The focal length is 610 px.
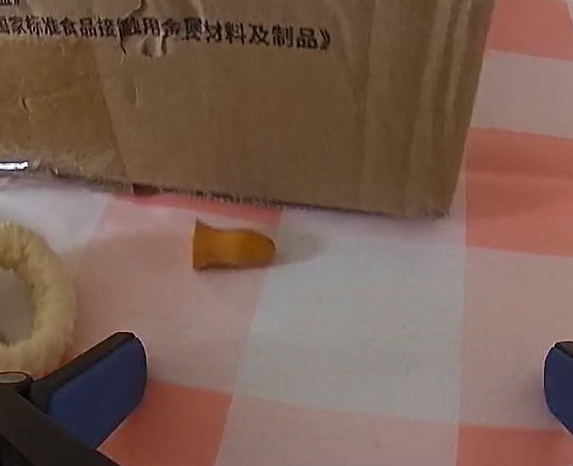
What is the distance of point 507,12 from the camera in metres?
0.266

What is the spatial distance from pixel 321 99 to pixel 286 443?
0.276 feet

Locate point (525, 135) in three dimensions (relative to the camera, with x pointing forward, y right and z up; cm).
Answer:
(20.9, 8.5, 3.5)

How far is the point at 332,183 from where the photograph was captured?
0.173 m

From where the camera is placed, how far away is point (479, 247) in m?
0.177

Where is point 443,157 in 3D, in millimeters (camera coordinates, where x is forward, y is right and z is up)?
(159, 41, 20)

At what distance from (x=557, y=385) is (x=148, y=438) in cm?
9.7

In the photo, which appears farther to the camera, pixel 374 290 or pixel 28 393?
pixel 374 290

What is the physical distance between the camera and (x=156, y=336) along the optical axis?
0.537 feet

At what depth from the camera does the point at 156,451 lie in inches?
5.61

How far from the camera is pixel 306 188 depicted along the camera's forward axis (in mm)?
177

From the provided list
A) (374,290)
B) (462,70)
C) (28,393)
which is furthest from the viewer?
(374,290)

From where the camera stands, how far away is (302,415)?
0.147 m

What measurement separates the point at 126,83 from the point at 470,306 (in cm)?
11.1

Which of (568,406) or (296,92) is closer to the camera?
(568,406)

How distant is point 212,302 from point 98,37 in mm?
77

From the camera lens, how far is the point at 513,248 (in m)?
0.176

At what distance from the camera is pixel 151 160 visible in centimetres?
18.0

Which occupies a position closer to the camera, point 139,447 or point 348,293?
point 139,447

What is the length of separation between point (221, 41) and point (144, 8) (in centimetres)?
2.1

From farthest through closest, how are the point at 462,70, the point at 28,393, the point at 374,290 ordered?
the point at 374,290, the point at 462,70, the point at 28,393

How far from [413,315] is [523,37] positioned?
0.515 ft

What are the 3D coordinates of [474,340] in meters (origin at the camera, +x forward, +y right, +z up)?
(0.157, 0.049, -0.029)
